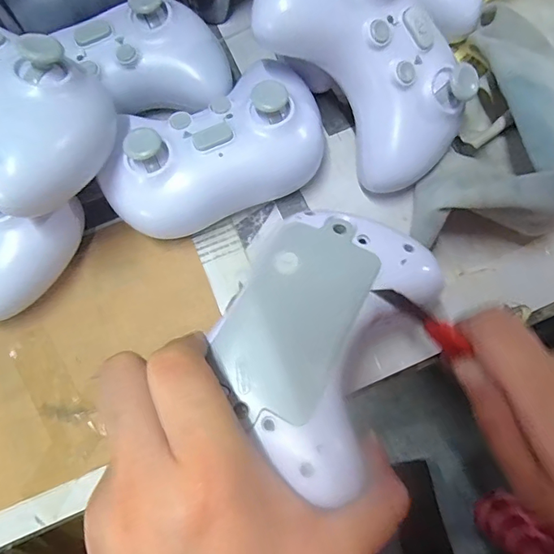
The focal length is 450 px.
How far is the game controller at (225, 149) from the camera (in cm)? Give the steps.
Edge pixels: (104, 196), (320, 113)
Real size ~ 11.1 cm
Size in pixels = sqrt((320 - 104)**2 + (196 - 113)**2) = 231 px
Depth = focal length * real size / size in pixels = 450 * 11.1 / 231 = 21.6 cm
